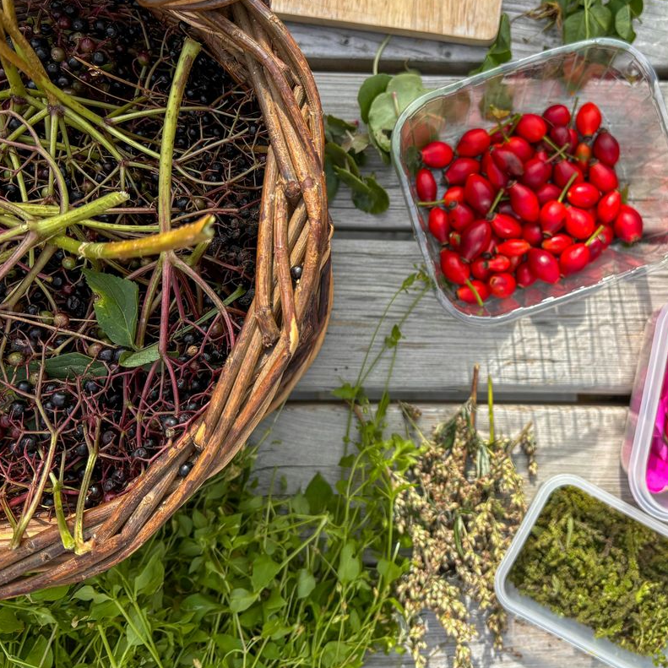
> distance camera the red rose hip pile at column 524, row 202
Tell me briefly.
About 19.5 in from the camera.
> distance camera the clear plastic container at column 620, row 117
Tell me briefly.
About 20.4 in from the camera.
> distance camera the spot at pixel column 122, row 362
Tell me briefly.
About 13.7 in from the camera.
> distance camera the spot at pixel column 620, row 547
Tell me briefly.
About 20.1 in from the camera.
